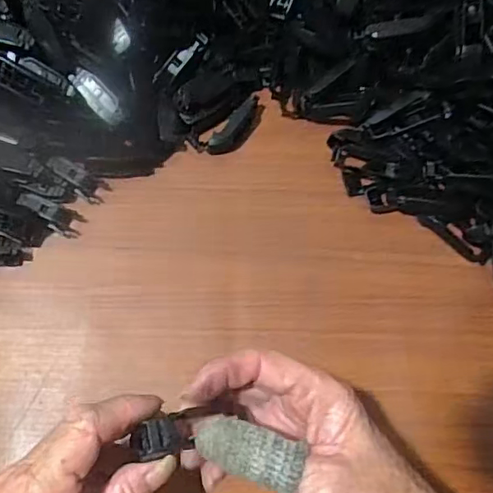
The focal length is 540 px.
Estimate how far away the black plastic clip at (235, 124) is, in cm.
39.9
